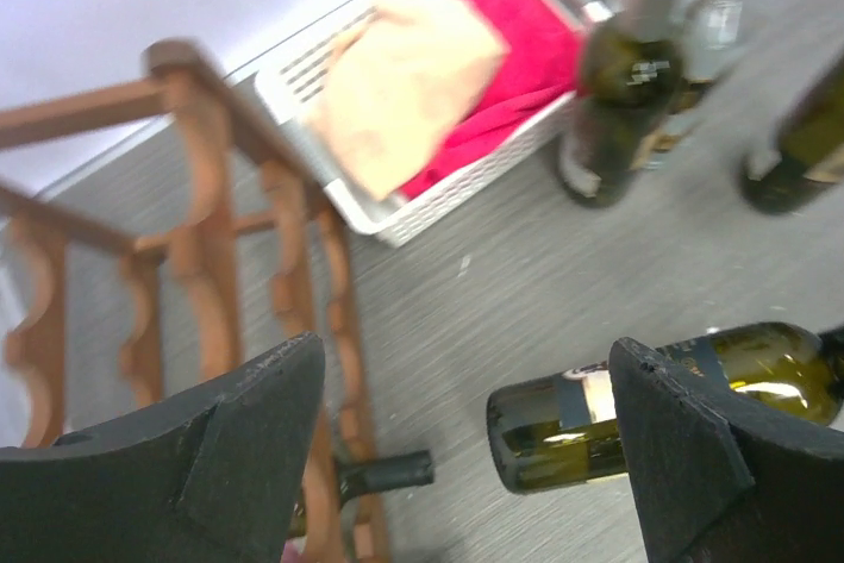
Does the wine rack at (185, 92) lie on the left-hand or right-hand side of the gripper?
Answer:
My answer: left.
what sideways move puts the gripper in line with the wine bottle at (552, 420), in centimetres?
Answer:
5.1 cm right, more or less.
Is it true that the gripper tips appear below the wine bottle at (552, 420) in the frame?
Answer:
No.
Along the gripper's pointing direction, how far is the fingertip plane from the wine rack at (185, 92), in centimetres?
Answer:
About 17.7 cm along the axis.
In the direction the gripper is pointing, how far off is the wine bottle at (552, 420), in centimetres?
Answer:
5.5 cm from the fingertips.
